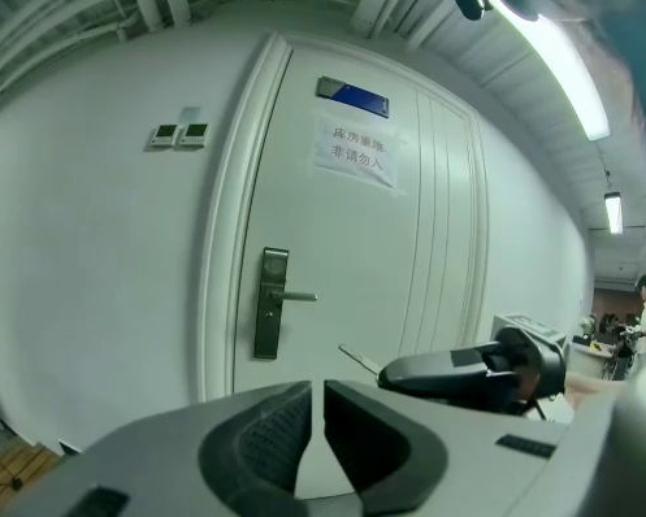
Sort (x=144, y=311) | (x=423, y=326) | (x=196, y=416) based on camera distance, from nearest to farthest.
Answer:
(x=196, y=416)
(x=144, y=311)
(x=423, y=326)

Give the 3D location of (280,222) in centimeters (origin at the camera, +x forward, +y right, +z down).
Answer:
(56.0, -12.3, -10.5)

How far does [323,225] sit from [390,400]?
1.785 ft

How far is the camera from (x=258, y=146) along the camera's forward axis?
0.560m

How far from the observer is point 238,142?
53.1cm

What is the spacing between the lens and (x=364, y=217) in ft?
2.047

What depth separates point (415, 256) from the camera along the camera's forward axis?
0.665 meters

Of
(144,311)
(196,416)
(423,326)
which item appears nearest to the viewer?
(196,416)

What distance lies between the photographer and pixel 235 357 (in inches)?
19.60

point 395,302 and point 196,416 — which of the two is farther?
point 395,302

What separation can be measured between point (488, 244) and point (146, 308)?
51.91 inches

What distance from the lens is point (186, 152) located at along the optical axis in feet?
1.668

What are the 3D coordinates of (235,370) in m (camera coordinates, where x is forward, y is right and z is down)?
(0.494, -0.261, 0.331)

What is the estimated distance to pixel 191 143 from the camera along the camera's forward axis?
1.655ft

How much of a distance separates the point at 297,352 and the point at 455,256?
2.316ft

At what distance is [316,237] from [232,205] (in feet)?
0.847

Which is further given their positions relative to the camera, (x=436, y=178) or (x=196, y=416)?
(x=436, y=178)

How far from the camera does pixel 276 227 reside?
0.556 metres

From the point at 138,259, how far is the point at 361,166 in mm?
756

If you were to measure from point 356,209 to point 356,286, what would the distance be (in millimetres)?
243

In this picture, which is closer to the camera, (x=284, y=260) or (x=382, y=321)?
(x=284, y=260)

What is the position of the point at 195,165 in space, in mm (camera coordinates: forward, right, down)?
(513, -379, -292)

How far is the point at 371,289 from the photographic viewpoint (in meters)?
0.615
